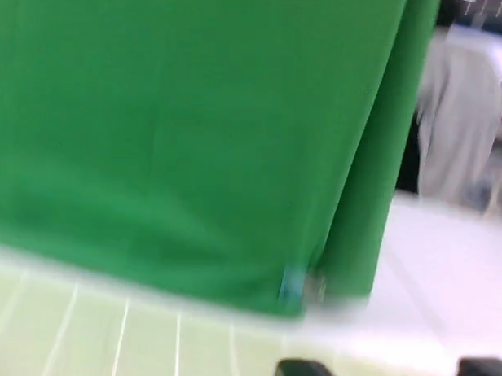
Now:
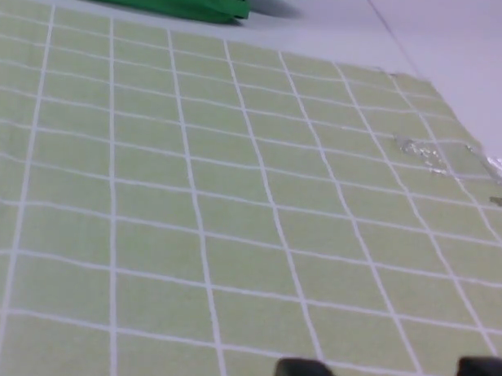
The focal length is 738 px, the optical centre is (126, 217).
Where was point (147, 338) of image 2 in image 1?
out of view
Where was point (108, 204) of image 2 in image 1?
out of view
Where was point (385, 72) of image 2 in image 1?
out of view
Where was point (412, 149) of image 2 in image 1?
out of view
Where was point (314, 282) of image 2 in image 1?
out of view
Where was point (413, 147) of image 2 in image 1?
out of view
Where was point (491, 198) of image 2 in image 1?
out of view
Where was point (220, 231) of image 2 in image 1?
out of view
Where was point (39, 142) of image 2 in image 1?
out of view
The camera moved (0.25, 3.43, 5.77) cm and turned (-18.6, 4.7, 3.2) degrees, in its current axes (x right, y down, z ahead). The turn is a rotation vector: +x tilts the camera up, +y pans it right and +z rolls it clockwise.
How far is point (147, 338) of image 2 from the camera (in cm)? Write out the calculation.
In image 1: out of view, so can't triangulate
Depth by eye ≈ 32.9 cm
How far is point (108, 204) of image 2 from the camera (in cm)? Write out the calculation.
In image 1: out of view, so can't triangulate
Depth by eye ≈ 40.3 cm
